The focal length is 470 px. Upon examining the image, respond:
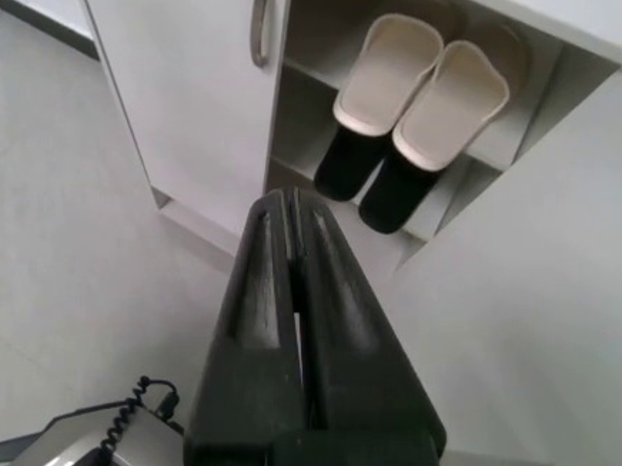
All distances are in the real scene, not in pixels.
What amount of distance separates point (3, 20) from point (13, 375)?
105.1 centimetres

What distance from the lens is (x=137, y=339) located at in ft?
3.482

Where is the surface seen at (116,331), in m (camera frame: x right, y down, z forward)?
(-0.463, 0.233, 1.060)

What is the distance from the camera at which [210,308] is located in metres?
1.103

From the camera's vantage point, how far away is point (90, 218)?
1.133 metres

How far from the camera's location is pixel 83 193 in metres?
1.155

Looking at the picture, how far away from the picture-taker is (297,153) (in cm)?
82.3

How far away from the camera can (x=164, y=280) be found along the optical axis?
1.109m

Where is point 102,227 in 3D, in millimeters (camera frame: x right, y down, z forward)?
(-531, -15, 1129)

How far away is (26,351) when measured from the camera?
1018 mm

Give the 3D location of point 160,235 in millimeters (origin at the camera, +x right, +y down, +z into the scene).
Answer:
(-379, 6, 1132)

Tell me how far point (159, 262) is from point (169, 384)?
0.289 meters

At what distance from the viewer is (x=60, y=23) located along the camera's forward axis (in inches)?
46.89

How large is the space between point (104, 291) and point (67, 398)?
0.831 feet

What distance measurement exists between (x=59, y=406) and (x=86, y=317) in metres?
0.206

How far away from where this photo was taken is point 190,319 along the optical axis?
1.090 m

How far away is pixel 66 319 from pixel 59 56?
0.776m

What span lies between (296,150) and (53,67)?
90.8 cm
